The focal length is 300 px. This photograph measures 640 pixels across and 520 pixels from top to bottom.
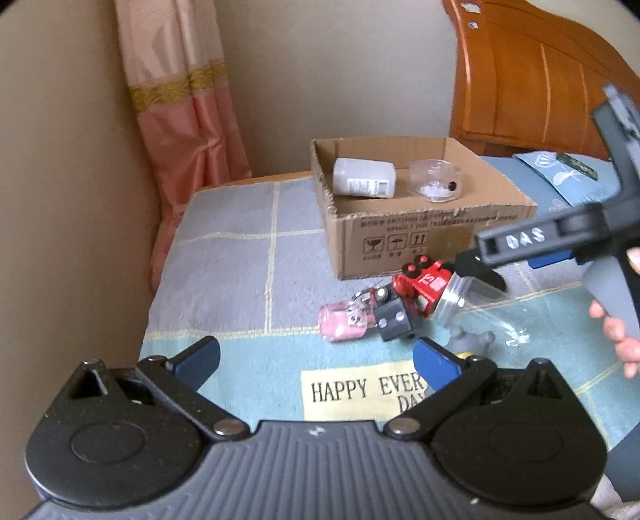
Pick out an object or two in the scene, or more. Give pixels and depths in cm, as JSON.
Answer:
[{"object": "quilted patchwork blanket", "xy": [240, 256], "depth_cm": 34.4}]

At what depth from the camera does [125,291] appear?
53.2 cm

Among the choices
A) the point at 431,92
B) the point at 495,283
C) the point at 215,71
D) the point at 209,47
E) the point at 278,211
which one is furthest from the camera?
the point at 431,92

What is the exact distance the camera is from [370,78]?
31.90 inches

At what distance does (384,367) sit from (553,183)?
2.712 feet

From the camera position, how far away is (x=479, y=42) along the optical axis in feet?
1.956

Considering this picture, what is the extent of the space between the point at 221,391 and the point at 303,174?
392 millimetres

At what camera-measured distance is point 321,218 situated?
1.296ft

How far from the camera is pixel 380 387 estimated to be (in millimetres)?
223

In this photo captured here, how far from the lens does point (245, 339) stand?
0.262m

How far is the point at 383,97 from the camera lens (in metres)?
0.859

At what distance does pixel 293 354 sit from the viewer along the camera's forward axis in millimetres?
251

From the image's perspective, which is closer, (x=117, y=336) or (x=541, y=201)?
(x=117, y=336)

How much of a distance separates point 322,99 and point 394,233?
2.532 feet

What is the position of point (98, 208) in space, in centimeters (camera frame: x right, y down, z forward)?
(-41.1, -11.4, 44.1)

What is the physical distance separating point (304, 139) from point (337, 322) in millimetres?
847

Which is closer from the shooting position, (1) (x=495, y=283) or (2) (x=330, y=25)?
(1) (x=495, y=283)

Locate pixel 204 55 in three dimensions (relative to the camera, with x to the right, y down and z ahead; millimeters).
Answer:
(-253, -481, 509)
